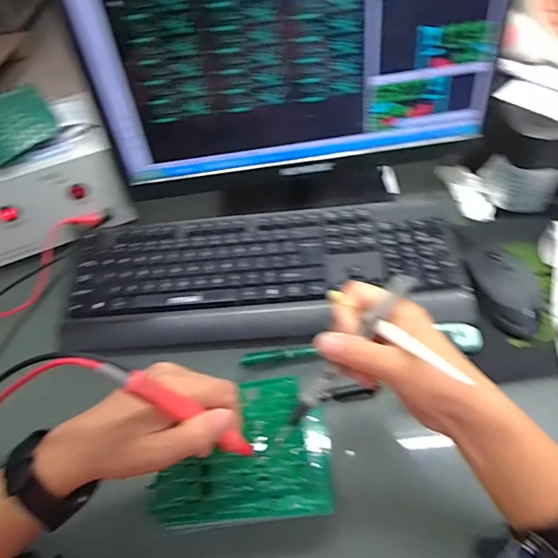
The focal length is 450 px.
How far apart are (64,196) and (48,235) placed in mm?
53

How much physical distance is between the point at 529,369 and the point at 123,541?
0.399 m

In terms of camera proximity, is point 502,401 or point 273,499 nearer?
point 502,401

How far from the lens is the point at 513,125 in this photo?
503 millimetres

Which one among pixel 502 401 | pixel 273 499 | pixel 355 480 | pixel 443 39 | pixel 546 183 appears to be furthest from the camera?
pixel 546 183

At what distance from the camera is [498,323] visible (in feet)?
1.504

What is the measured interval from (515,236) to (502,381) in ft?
0.606

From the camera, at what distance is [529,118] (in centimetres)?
49.6

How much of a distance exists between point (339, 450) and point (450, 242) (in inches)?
10.13

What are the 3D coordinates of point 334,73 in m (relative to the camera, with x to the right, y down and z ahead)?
(0.059, -0.219, 0.476)

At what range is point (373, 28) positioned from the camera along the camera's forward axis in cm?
44.8

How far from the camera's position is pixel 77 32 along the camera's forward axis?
431 millimetres

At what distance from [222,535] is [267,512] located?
0.060 m

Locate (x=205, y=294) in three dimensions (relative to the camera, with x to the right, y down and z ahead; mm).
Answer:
(-80, 16, 488)

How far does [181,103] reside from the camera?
1.575 feet

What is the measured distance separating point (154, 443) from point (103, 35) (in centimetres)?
38.9

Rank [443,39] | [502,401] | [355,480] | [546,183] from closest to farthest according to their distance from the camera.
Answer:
[502,401] < [355,480] < [443,39] < [546,183]

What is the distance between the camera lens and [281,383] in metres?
0.366

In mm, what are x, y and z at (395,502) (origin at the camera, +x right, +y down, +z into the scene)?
(107, 206, 412)

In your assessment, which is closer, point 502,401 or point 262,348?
point 502,401

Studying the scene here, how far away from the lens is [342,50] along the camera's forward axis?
46.3 centimetres

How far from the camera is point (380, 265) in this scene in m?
0.501
